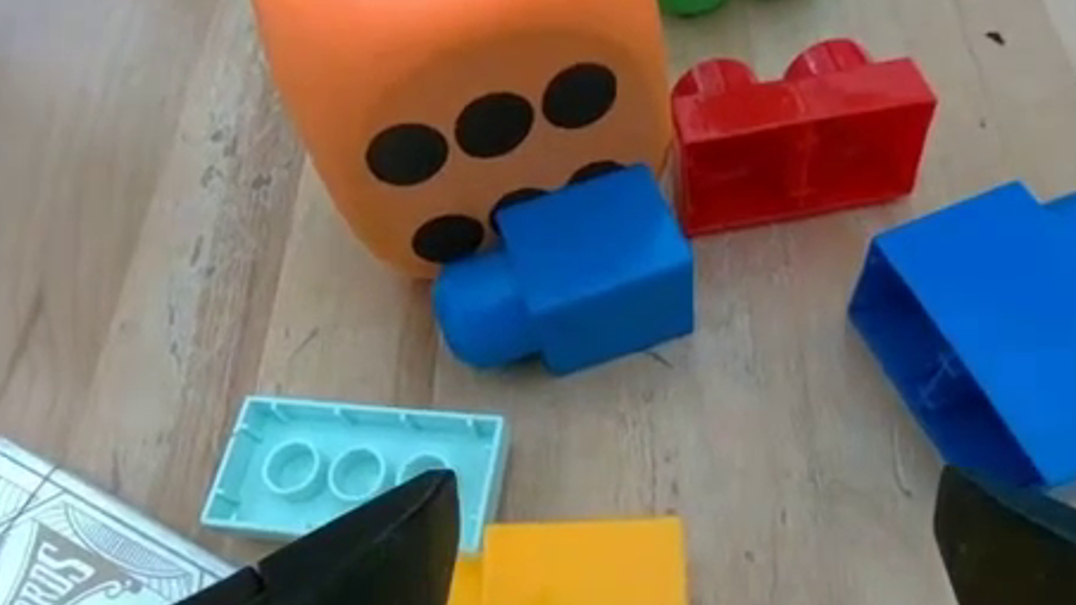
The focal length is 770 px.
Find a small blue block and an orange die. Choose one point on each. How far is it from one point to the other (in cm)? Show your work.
Small blue block: pixel (577, 294), depth ≈ 16.9 cm
Orange die: pixel (465, 44), depth ≈ 14.4 cm
Offset across the image ≈ 4.9 cm
Depth offset = 16.9 − 14.4 = 2.5 cm
Straight-line distance = √(offset across the image² + depth offset²) = √(4.9² + 2.5²) = 5.5 cm
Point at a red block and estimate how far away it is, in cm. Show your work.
Position in the image: (803, 144)
Edges: (678, 151), (934, 109)
Size in the image = √((934 − 678)² + (151 − 109)²) = 259 px
Actual size ≈ 6.4 cm
Distance = focal length × actual size / size in the image = 770 × 6.4 / 259 = 19.0 cm
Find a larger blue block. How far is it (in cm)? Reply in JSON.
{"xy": [1053, 377], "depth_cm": 15.0}
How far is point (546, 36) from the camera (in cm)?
14.8
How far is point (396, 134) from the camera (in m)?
0.15
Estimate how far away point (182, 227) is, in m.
0.23
